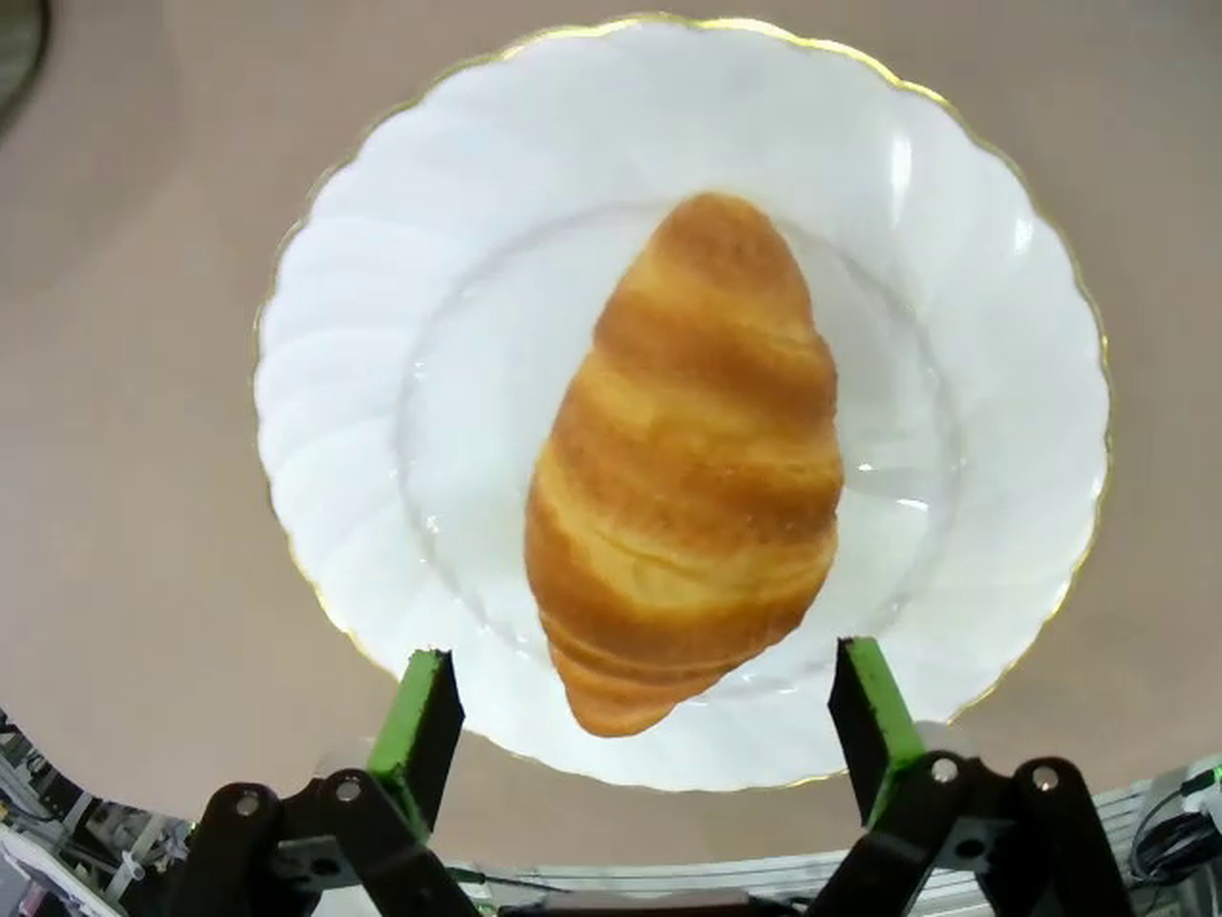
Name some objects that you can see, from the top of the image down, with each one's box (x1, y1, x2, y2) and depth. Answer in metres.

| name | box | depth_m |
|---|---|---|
| white plate | [256, 17, 1109, 791] | 0.151 |
| golden brown bread roll | [525, 193, 842, 736] | 0.125 |

